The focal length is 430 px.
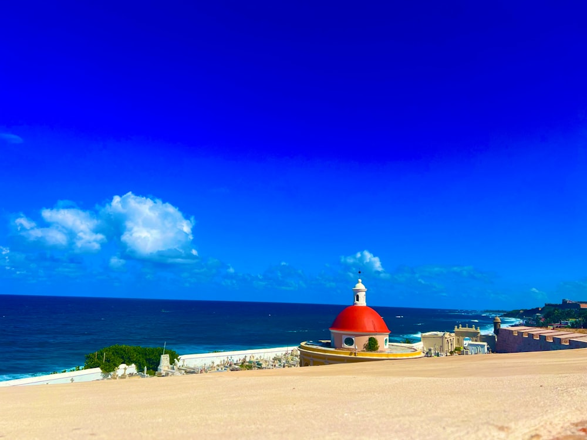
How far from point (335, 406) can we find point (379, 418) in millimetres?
1039

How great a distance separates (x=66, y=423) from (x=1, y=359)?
58354mm

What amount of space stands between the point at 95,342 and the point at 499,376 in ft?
245

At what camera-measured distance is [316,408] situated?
6.26 metres

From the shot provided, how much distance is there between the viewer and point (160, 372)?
3544cm

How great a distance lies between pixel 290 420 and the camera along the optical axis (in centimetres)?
554

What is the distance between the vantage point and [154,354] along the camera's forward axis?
140ft

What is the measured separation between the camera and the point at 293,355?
46.2 metres

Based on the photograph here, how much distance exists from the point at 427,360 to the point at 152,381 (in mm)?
8672

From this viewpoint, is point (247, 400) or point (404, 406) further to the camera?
point (247, 400)

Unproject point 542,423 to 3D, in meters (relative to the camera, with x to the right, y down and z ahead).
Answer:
(2.82, 2.30, 4.89)

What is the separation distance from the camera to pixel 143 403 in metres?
7.64

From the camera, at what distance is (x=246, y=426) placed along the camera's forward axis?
5402mm

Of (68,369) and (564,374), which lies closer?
(564,374)

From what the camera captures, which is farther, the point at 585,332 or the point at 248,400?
the point at 585,332

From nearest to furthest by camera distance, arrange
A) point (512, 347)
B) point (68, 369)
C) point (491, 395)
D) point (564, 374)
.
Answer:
point (491, 395), point (564, 374), point (512, 347), point (68, 369)

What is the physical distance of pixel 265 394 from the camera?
7.85 metres

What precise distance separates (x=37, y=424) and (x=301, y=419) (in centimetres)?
386

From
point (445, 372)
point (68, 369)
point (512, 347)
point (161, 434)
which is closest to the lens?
point (161, 434)

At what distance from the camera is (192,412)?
6.50 meters

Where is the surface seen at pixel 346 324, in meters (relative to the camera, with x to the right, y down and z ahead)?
(3.11, 6.13, 25.30)

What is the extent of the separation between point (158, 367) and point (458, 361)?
3144 centimetres

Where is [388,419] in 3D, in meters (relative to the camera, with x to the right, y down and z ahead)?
(1.18, 2.47, 5.35)
